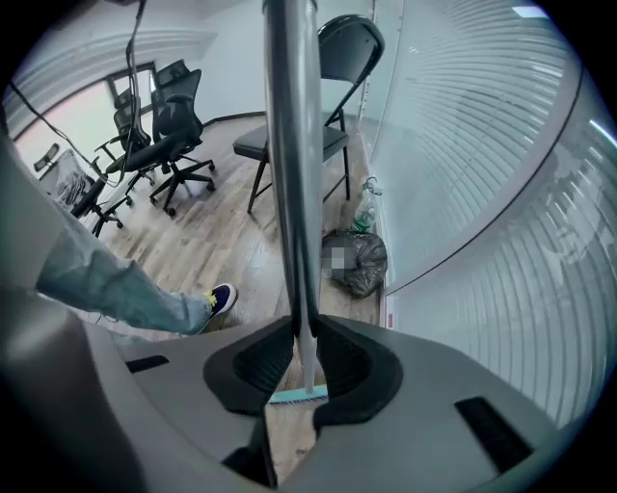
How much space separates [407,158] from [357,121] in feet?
8.363

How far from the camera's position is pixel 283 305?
56.7 centimetres

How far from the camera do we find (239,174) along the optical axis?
1.102 metres

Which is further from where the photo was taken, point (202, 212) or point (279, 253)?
point (202, 212)

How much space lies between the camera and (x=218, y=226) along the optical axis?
79.3 cm

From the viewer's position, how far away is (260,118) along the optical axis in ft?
7.533

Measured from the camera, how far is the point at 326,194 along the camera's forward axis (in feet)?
3.131

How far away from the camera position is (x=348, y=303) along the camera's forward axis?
1.897ft

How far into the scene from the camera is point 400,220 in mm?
576

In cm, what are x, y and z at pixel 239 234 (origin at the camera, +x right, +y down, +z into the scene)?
(-37.5, -5.1, 76.1)

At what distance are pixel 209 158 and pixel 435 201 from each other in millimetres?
2000

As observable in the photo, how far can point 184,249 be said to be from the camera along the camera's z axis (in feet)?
2.307

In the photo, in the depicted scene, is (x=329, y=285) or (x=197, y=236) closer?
(x=329, y=285)

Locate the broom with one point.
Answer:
(292, 155)

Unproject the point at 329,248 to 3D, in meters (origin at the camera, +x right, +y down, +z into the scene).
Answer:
(0.095, 0.023, 0.642)

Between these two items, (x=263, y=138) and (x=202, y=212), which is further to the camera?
(x=202, y=212)

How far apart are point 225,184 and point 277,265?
85.7cm

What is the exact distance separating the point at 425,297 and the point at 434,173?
393 mm
